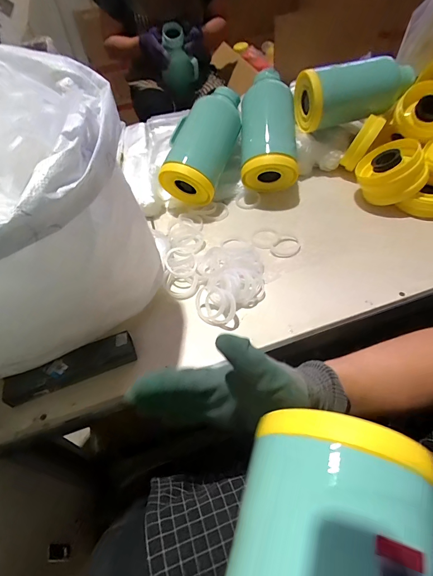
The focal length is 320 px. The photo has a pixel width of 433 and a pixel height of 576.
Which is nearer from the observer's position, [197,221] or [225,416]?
[225,416]

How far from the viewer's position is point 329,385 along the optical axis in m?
0.310

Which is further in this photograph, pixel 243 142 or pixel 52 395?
pixel 243 142

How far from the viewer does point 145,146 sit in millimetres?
870

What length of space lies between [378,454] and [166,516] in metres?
0.264

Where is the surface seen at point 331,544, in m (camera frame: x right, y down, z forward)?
(0.067, 0.148, 0.183)

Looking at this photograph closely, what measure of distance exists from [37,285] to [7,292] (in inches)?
1.09

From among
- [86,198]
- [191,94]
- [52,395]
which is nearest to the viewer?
[86,198]

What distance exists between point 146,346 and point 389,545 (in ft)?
1.398

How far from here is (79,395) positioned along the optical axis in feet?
1.597

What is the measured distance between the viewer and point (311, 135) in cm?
85.5

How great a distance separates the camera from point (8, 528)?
477 millimetres

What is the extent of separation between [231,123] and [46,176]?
63.6 cm

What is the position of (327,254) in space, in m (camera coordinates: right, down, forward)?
(0.237, -0.071, 0.674)

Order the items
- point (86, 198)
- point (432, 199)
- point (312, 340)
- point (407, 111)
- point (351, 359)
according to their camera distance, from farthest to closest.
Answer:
point (407, 111) > point (432, 199) > point (312, 340) > point (351, 359) > point (86, 198)

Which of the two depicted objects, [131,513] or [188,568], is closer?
[188,568]

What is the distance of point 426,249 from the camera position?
686 millimetres

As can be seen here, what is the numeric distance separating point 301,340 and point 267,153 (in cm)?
43.1

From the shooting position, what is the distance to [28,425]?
468 mm

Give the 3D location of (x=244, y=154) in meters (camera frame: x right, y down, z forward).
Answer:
(0.076, -0.361, 0.851)

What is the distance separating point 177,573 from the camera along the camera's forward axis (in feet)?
1.034

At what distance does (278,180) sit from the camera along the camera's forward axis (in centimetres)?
77.7

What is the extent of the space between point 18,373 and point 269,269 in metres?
0.468
